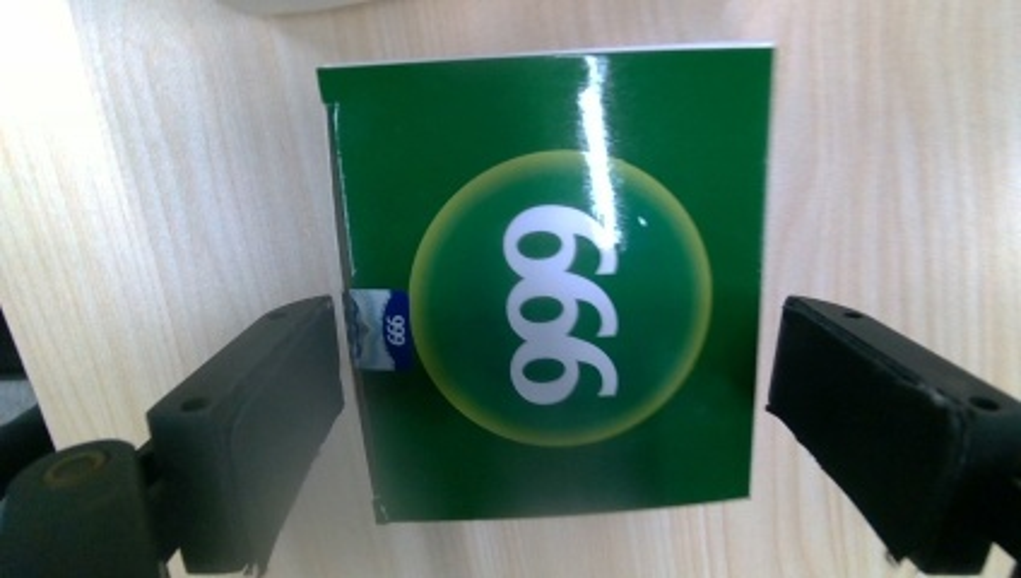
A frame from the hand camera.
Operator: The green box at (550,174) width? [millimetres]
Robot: I'd say 71 mm.
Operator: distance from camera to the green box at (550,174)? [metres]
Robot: It's 0.086 m away.
